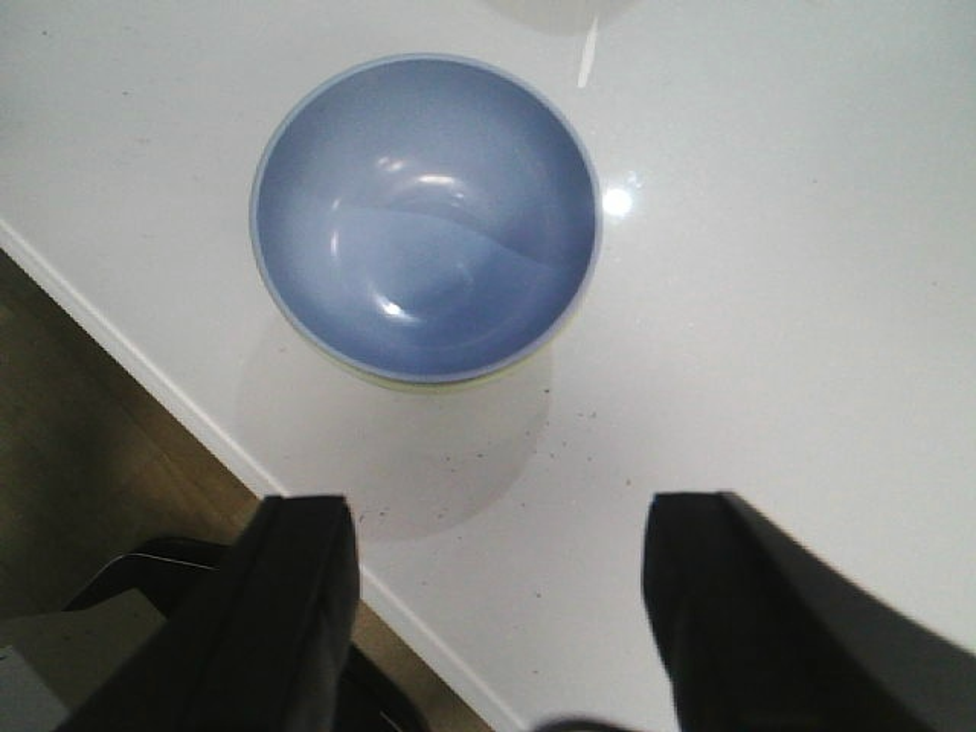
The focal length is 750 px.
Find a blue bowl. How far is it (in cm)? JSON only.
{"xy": [424, 197], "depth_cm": 34.4}
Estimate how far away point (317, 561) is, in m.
0.093
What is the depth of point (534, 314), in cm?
31.2
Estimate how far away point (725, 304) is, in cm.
35.6
